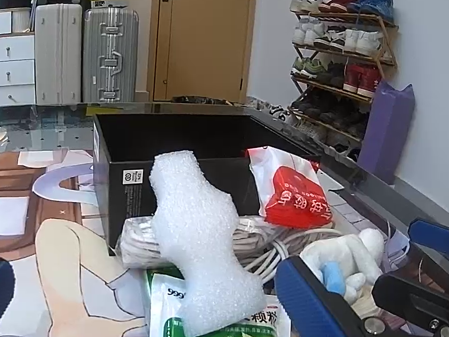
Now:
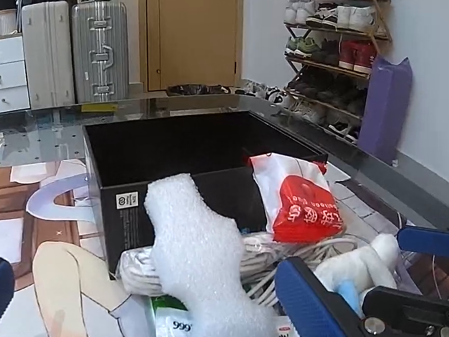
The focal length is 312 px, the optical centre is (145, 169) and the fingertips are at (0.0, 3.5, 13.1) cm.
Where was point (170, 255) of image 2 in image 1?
[170, 218]
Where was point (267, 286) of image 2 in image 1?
[258, 267]
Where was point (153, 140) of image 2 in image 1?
[158, 132]
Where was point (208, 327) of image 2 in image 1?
[201, 287]
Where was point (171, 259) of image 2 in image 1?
[171, 222]
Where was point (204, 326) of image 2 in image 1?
[197, 286]
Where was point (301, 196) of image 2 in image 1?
[292, 184]
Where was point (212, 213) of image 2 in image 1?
[210, 186]
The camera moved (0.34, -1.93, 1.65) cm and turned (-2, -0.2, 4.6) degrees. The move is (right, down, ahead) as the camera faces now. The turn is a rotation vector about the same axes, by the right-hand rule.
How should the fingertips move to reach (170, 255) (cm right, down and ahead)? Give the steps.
Match in image 1: (170, 218)
Lens distortion: small
Without the rotation = (170, 218) rotated by (2, 0.2, -4.6) degrees = (174, 205)
Shift in y = 205 - 255 = -50 px
Pixels from centre = 205 - 169 = 36 px
Depth = (focal length · move down - pixels from centre · move ahead) / shift = (312 · (-1.93) - 36 · 1.65) / (-50) = (-602.16 - 59.4) / (-50) = -661.56 / (-50) = 13.2 cm
Right of the camera = (x - centre x) · depth / focal length = (170 - 145) · 13.2 / 312 = 1.1 cm
Down from the camera = (y - centre y) · depth / focal length = (255 - 169) · 13.2 / 312 = 3.6 cm
From the fingertips = (right, down, depth) - fingertips = (1.1, 3.6, 13.2) - (0.0, 3.5, 13.1) = (1.1, 0.1, 0.1) cm
Between the fingers? yes
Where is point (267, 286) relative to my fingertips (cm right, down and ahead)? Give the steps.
Match in image 1: (258, 267)
Lens distortion: too large to triangulate
Depth by eye ≈ 16.3 cm
Right of the camera ≈ 7.1 cm
Down from the camera ≈ 6.8 cm
From the fingertips = (right, down, depth) - fingertips = (7.1, 6.8, 16.3) - (0.0, 3.5, 13.1) = (7.1, 3.3, 3.2) cm
Between the fingers? no
